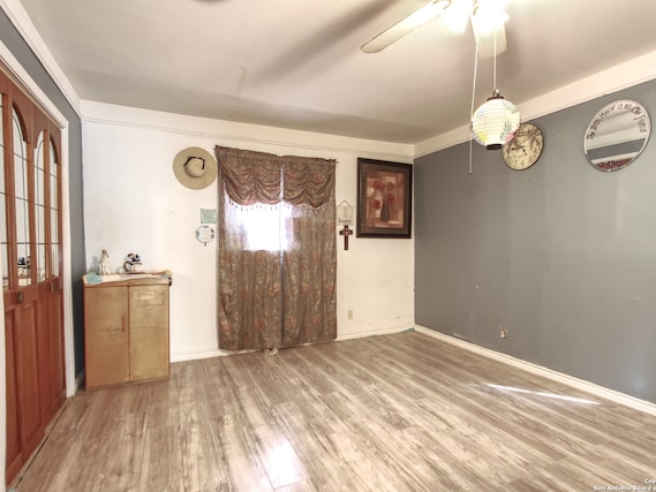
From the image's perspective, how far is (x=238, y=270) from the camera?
344 cm

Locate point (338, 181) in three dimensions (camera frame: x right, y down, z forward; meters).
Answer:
(0.12, -0.78, 4.02)

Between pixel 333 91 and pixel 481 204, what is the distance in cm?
191

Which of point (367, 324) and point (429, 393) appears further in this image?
point (367, 324)

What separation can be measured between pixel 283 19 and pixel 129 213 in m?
2.26

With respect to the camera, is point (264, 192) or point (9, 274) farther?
point (264, 192)

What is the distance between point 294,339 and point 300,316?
262 millimetres

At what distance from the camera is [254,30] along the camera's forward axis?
1.96m

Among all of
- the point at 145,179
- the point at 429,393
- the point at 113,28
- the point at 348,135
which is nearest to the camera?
the point at 113,28

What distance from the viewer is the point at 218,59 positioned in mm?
2268

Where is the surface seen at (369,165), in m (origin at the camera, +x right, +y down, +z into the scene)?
(0.52, -1.01, 4.13)

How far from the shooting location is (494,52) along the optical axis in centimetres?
178

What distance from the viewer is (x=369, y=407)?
2378 mm

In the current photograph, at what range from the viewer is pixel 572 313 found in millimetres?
2719

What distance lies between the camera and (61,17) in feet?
5.96

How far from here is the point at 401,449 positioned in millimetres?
1890

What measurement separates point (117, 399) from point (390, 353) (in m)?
2.50

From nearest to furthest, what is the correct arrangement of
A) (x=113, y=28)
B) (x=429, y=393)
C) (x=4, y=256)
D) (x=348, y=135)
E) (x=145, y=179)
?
(x=4, y=256) → (x=113, y=28) → (x=429, y=393) → (x=145, y=179) → (x=348, y=135)

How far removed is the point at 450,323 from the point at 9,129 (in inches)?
159

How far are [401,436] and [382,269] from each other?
8.00 ft

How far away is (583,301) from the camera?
8.69ft

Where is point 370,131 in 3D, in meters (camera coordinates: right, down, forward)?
(0.49, -1.32, 3.84)
